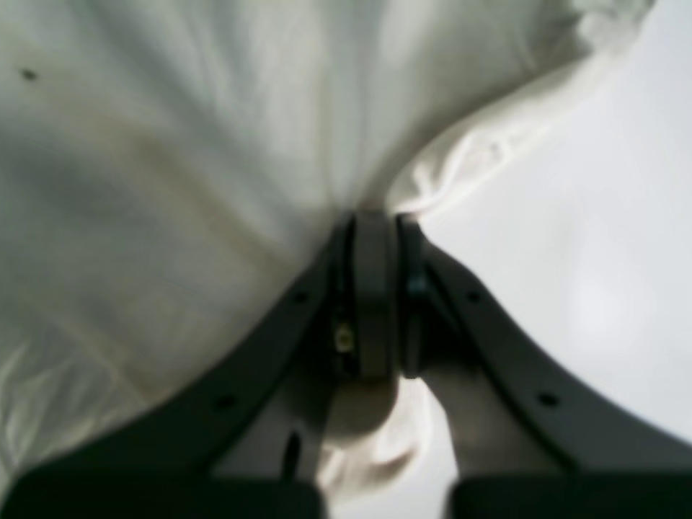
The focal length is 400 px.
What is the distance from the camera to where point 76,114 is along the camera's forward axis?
12.9 centimetres

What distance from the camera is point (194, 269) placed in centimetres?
13.5

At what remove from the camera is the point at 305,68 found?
0.123 metres

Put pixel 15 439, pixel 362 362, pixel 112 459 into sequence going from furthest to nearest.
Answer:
pixel 15 439
pixel 362 362
pixel 112 459

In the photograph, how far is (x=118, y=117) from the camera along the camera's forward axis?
5.09 inches

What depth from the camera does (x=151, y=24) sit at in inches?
4.83

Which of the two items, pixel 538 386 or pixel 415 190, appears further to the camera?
pixel 415 190

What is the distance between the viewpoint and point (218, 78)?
0.124 metres

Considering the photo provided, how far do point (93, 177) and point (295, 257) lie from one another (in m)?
0.068

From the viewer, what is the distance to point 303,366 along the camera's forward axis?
7.6cm

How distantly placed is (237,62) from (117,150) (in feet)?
0.151

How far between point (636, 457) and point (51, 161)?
0.524 feet

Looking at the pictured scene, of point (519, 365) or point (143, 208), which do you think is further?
point (143, 208)

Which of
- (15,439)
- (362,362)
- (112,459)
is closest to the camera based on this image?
(112,459)

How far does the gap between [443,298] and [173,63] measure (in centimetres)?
10.7

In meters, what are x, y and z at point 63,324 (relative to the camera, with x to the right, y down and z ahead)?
(-0.089, 0.021, 0.136)

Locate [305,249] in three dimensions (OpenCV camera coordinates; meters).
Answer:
(-0.011, -0.003, 0.120)

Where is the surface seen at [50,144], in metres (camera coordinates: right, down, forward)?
(-0.089, -0.035, 0.129)

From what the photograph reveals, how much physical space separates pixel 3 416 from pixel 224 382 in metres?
0.117

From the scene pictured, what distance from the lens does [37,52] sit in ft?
0.421

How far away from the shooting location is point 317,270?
95 millimetres

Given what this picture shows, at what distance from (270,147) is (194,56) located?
0.034 meters

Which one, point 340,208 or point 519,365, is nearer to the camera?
point 519,365
